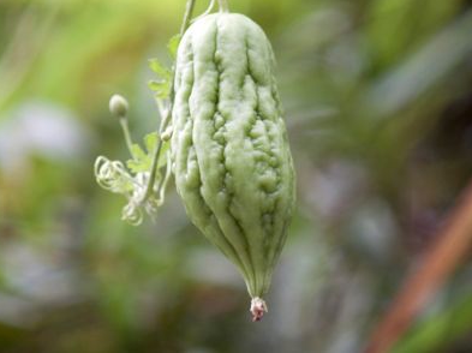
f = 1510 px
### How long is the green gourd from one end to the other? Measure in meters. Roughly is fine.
0.12

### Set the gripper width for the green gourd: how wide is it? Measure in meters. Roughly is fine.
0.04

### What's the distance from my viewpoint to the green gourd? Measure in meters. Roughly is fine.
0.58

